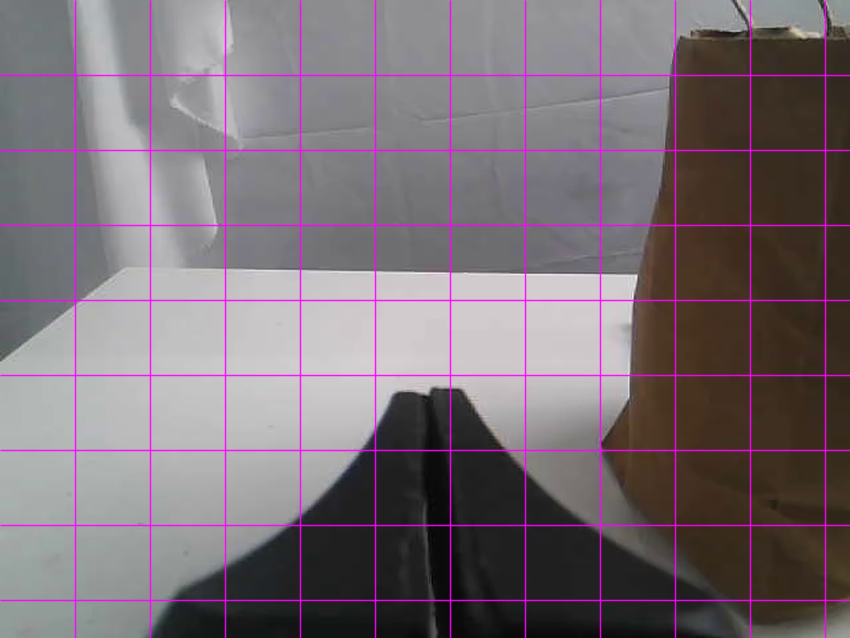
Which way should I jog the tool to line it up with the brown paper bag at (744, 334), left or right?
right

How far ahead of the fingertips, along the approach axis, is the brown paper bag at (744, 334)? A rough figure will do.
roughly 6 inches

